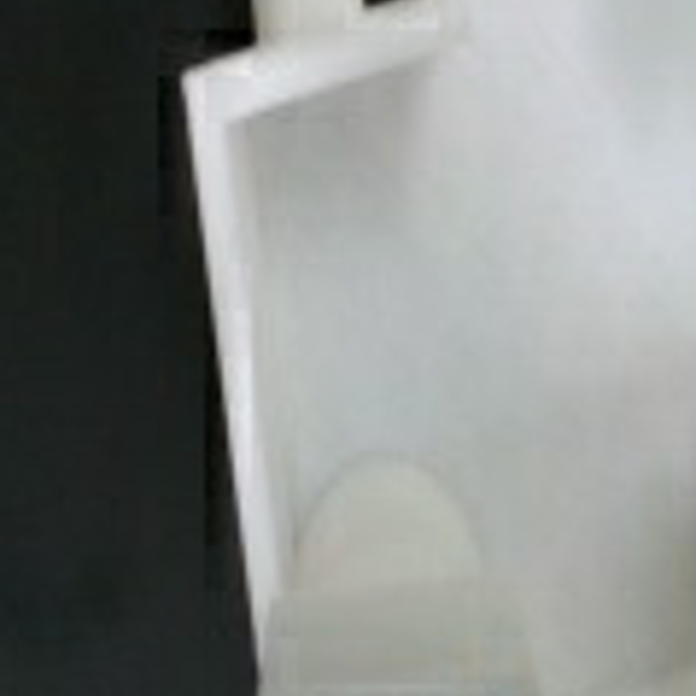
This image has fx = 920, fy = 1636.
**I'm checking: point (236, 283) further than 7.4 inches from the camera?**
Nope

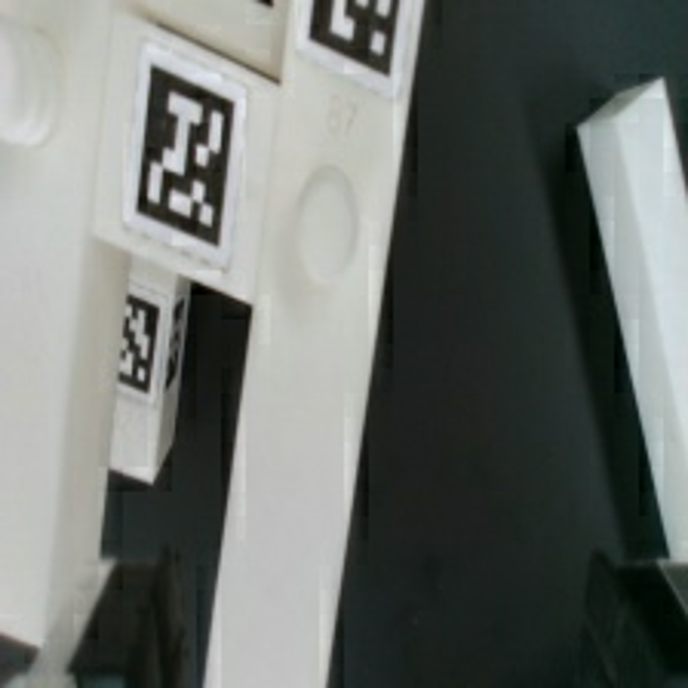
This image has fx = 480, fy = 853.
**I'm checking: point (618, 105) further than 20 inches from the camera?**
Nope

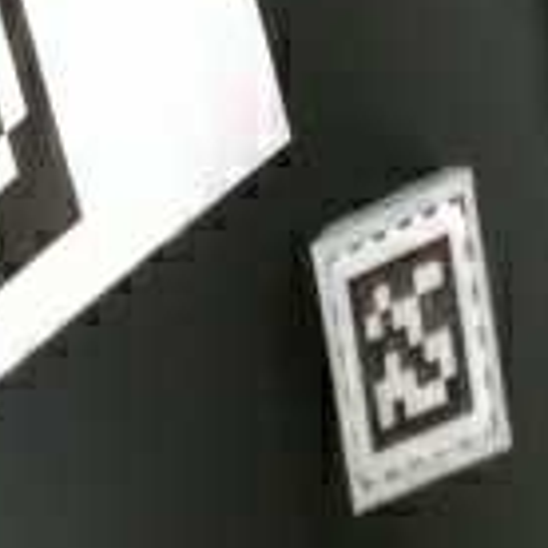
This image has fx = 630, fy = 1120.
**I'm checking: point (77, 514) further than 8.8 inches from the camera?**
Nope

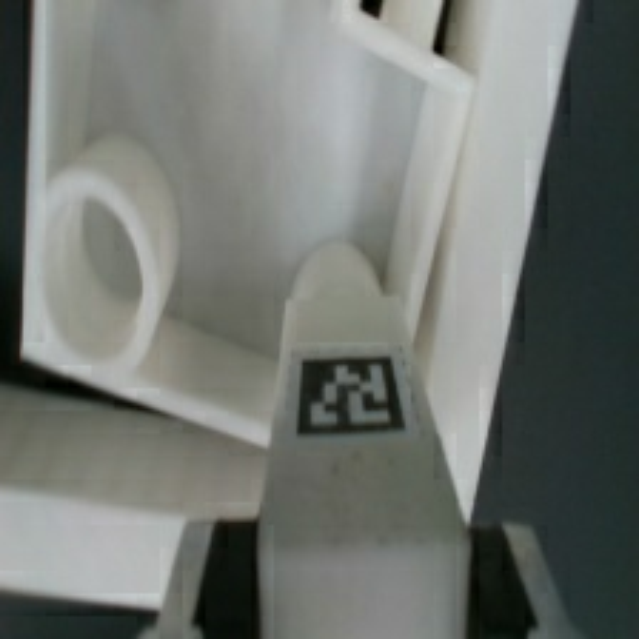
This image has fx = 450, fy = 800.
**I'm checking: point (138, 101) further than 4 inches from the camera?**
Yep

